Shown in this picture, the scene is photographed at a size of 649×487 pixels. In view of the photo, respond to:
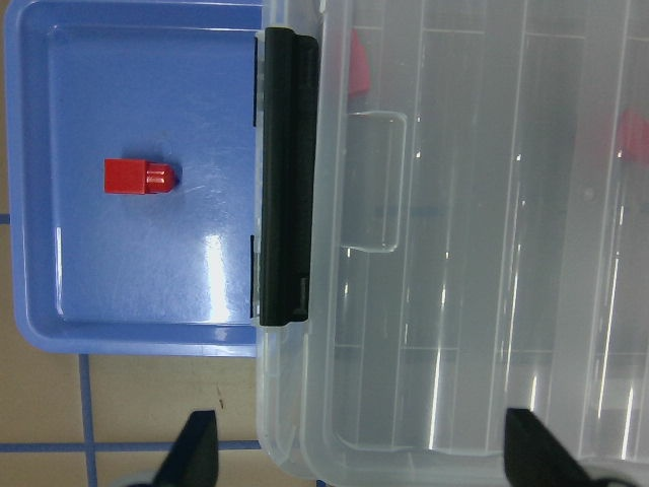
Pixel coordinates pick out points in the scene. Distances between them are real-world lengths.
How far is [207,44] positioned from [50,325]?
30.7 cm

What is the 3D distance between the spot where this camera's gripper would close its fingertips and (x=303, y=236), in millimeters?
149

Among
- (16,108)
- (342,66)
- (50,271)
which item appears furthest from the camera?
(50,271)

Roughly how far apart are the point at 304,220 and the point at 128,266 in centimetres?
24.9

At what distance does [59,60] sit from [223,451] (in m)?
0.413

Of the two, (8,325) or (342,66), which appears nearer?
(342,66)

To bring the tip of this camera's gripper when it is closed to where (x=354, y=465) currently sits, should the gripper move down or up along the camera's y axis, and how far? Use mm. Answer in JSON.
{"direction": "down", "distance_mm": 87}

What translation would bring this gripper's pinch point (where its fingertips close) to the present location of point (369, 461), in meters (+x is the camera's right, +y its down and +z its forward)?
(0.015, 0.086, 0.151)

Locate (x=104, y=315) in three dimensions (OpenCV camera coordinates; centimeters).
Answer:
(-22.1, 7.1, 46.3)

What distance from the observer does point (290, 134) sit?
0.923ft

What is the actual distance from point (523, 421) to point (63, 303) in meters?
0.456

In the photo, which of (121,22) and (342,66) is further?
(121,22)

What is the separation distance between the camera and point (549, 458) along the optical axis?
11.7 cm

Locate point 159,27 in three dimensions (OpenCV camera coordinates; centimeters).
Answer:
(-15.7, -20.0, 43.5)

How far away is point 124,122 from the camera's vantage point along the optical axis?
445 millimetres

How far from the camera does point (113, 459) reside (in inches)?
18.83

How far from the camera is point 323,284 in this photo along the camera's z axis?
0.984 ft

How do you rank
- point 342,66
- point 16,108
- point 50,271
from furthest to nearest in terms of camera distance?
point 50,271 → point 16,108 → point 342,66

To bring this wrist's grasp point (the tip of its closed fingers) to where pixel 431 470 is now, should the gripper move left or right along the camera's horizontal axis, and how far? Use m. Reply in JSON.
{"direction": "right", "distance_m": 0.055}

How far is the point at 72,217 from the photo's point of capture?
453 mm

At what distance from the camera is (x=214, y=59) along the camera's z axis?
441 mm

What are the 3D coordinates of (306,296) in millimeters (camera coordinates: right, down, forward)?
(-14, 34, 298)

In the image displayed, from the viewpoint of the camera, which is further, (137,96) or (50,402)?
(50,402)

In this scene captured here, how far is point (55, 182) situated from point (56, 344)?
154 mm

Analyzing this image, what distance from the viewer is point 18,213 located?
42.6 cm

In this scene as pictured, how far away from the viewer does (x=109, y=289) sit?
0.461 m

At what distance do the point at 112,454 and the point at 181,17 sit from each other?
1.419ft
